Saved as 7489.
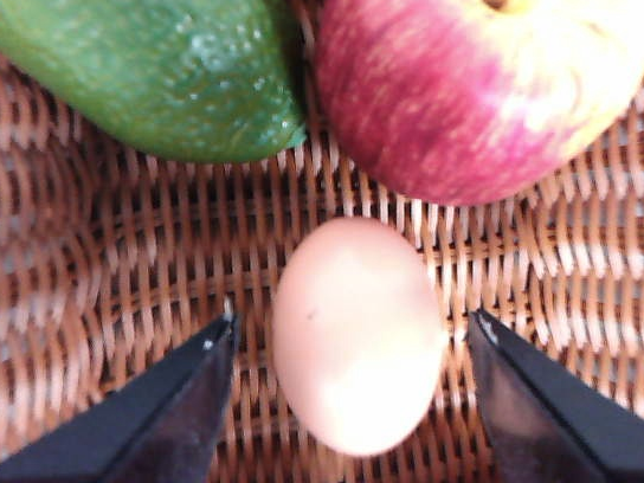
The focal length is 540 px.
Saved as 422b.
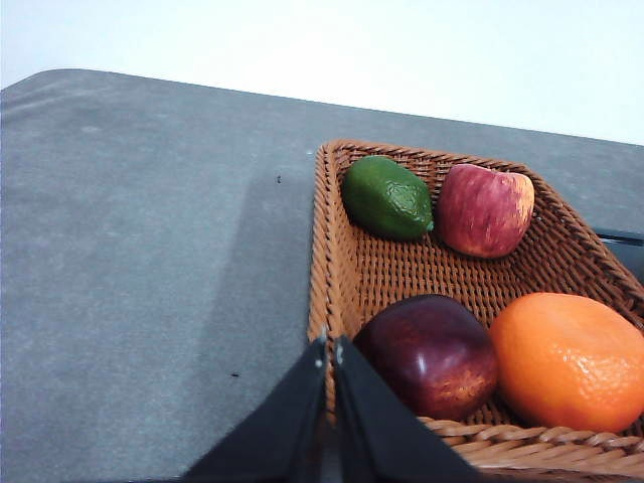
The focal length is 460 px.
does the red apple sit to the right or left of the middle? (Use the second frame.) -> Right
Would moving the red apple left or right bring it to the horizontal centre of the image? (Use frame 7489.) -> Left
